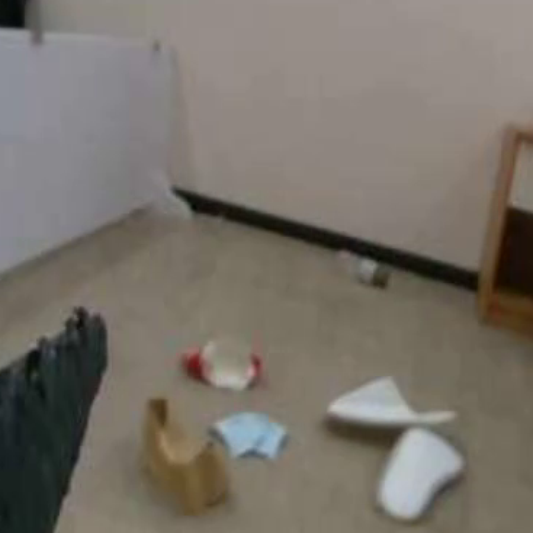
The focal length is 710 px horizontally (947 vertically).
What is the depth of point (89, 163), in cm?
191.1
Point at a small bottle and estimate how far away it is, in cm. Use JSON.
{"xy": [368, 269], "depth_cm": 221.1}
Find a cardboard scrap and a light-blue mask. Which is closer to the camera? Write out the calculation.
Cardboard scrap: pixel (182, 461), depth ≈ 110.1 cm
Light-blue mask: pixel (251, 436), depth ≈ 123.9 cm
Comparison: 110.1 < 123.9
Closer to the camera: cardboard scrap
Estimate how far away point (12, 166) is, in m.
1.564
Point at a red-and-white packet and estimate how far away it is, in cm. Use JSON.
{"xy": [224, 366], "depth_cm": 141.0}
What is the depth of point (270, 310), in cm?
183.8
